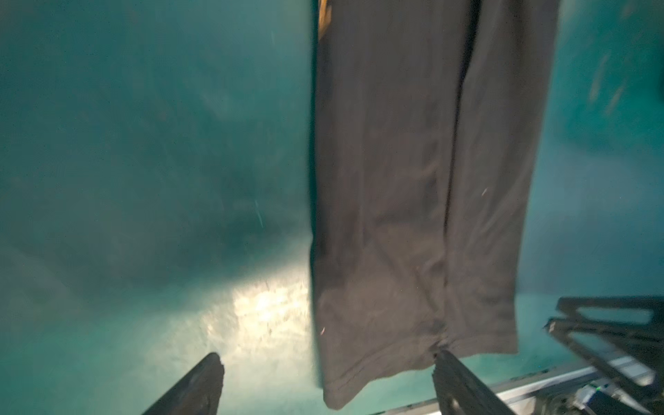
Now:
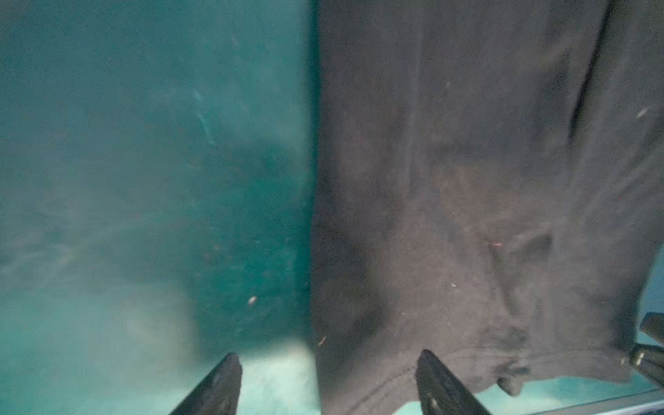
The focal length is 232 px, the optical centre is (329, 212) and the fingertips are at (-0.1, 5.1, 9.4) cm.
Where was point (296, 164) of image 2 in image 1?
[304, 232]
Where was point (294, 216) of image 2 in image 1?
[304, 260]
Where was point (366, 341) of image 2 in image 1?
[348, 332]
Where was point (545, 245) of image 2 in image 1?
[440, 267]
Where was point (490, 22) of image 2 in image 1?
[395, 160]
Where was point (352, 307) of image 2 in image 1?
[338, 310]
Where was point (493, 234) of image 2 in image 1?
[413, 263]
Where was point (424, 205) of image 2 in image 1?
[372, 249]
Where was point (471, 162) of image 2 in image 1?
[395, 224]
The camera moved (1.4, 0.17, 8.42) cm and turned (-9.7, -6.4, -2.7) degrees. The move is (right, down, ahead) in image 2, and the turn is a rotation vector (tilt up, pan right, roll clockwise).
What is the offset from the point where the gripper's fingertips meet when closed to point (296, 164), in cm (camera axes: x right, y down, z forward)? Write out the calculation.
Match in image 1: (304, 232)
Lens distortion: small
Corrected for the turn = (304, 232) rotated by (9.7, 6.4, 2.7) degrees = (330, 192)
Parallax in x = 330 - 296 = 34 px
Pixels from centre = 330 - 329 = 1 px
Depth = (focal length * move right - pixels from centre * move ahead) / parallax = (232 * 1.4 - 1 * 8.42) / 34 = (324.8 - 8.42) / 34 = 316.38 / 34 = 9.3 cm
Right of the camera = (x - centre x) * depth / focal length = (296 - 329) * 9.3 / 232 = -1.3 cm
Down from the camera = (y - centre y) * depth / focal length = (164 - 212) * 9.3 / 232 = -1.9 cm
Offset = (right, down, depth) - fingertips = (-1.3, -1.9, 9.3) - (-0.1, 5.1, 9.4) = (-1.2, -7.0, -0.1) cm
Would the fingertips close on that exact spot? no
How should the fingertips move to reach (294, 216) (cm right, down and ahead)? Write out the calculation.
Match in image 1: (304, 260)
Lens distortion: small
Corrected for the turn = (304, 260) rotated by (9.7, 6.4, 2.7) degrees = (329, 219)
Parallax in x = 329 - 294 = 35 px
Pixels from centre = 329 - 329 = 0 px
Depth = (focal length * move right - pixels from centre * move ahead) / parallax = (232 * 1.4 - 0 * 8.42) / 35 = (324.8 - 0) / 35 = 324.8 / 35 = 9.3 cm
Right of the camera = (x - centre x) * depth / focal length = (294 - 329) * 9.3 / 232 = -1.4 cm
Down from the camera = (y - centre y) * depth / focal length = (216 - 212) * 9.3 / 232 = 0.2 cm
Offset = (right, down, depth) - fingertips = (-1.4, 0.2, 9.3) - (-0.1, 5.1, 9.4) = (-1.3, -4.9, -0.1) cm
Would the fingertips close on that exact spot? no
